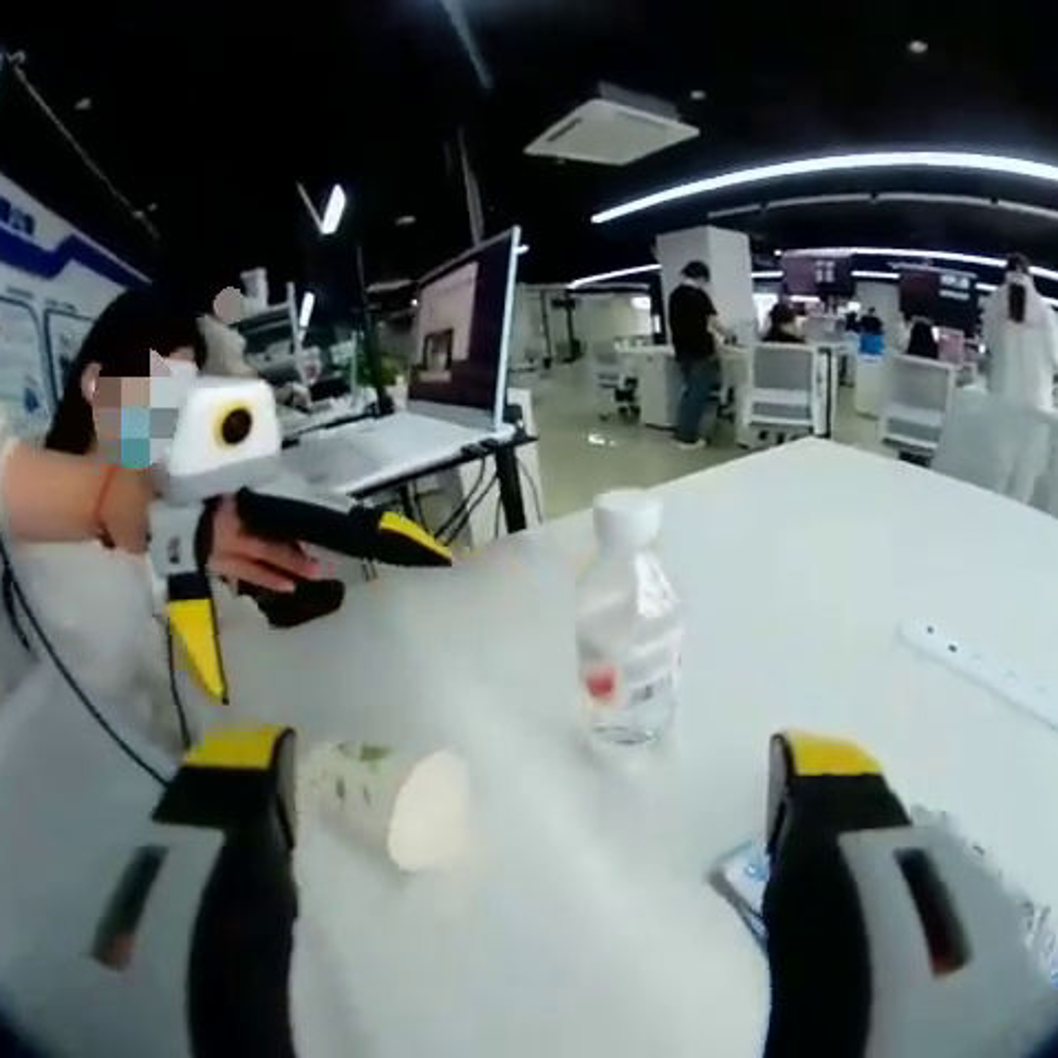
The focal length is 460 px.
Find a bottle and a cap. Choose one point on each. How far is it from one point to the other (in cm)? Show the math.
Bottle: at (629, 607), depth ≈ 21.6 cm
Cap: at (629, 512), depth ≈ 20.7 cm
Offset across the image ≈ 4.5 cm
Depth offset = 21.6 - 20.7 = 0.9 cm
Distance = √(offset across the image² + depth offset²) = √(4.5² + 0.9²) = 4.6 cm
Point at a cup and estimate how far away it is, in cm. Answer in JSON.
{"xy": [400, 803], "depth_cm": 19.6}
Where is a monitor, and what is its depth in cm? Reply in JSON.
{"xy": [457, 364], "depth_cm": 58.9}
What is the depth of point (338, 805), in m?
0.208
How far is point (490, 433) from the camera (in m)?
0.515
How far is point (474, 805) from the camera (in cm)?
25.7
